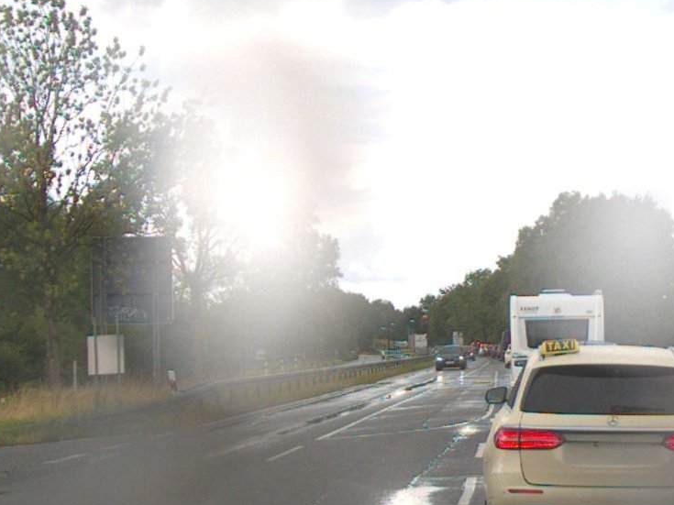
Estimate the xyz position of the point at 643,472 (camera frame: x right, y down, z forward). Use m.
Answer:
(2.05, 1.41, 9.77)

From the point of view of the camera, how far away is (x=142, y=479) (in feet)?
60.7

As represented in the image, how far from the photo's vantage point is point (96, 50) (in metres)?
47.8

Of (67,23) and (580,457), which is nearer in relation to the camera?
(580,457)

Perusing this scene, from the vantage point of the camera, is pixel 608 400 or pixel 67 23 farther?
pixel 67 23

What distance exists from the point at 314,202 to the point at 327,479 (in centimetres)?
4587

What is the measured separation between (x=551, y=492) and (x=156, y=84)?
126ft

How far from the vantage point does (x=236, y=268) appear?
61.6m

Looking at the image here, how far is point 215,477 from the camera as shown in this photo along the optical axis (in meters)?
18.4

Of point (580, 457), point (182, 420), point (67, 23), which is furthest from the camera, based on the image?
point (67, 23)

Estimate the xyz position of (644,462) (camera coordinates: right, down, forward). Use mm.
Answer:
(2077, 1359, 9876)

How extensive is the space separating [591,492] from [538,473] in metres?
0.38

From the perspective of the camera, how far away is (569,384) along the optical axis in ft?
32.2

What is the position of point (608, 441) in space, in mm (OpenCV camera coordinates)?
(1822, 1212, 9833)

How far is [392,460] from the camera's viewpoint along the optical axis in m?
19.6

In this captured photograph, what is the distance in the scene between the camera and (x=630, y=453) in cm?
983

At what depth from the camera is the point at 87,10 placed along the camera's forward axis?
48.2 metres

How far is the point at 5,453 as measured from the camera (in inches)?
1028

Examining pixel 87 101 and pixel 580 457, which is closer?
pixel 580 457

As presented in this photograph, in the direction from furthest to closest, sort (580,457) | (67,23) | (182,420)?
(67,23)
(182,420)
(580,457)

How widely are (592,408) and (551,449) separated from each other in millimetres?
389

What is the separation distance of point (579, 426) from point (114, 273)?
36699 millimetres

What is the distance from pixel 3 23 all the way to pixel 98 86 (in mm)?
4523
